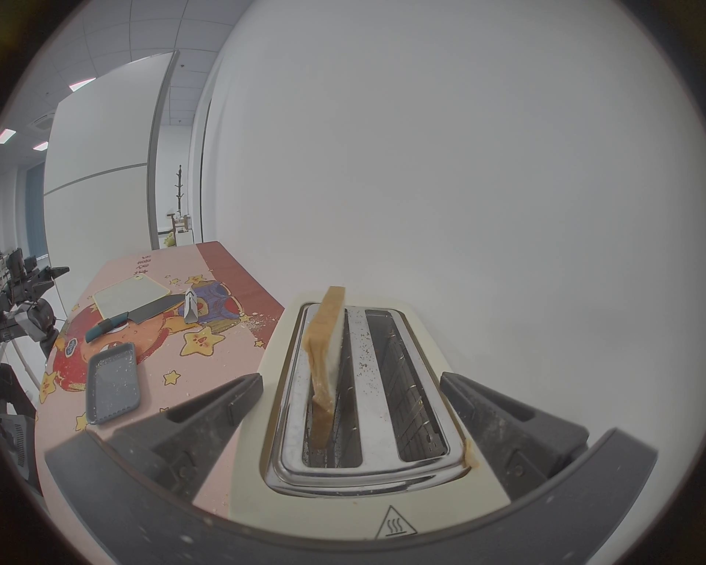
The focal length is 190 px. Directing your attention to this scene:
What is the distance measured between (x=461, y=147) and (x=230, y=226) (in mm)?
802

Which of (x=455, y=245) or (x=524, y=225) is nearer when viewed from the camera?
(x=524, y=225)

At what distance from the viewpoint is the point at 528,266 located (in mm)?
118

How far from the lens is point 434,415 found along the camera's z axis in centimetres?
8.4

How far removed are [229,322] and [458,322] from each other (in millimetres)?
406

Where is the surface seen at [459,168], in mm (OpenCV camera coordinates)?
(94, -101, 140)

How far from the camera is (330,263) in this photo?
0.932ft

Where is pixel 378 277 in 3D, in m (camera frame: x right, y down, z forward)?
(0.030, -0.006, 0.228)

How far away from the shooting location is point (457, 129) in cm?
13.0

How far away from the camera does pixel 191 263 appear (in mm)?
580

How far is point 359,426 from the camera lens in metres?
0.074

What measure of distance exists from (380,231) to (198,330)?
0.381m

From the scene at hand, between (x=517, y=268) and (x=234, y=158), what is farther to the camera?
(x=234, y=158)

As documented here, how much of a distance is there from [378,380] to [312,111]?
382 millimetres

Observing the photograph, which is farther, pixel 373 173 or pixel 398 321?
pixel 373 173

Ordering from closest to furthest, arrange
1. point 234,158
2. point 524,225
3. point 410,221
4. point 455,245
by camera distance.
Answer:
point 524,225 < point 455,245 < point 410,221 < point 234,158

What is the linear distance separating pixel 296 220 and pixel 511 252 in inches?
12.61

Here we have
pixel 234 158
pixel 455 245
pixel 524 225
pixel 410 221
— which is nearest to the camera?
pixel 524 225

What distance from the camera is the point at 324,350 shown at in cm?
8.1

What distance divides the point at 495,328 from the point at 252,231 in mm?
577

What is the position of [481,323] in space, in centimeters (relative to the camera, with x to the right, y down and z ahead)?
(11.8, 3.8, 15.3)

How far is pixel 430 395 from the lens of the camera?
3.80 inches

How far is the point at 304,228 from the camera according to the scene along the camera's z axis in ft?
1.034
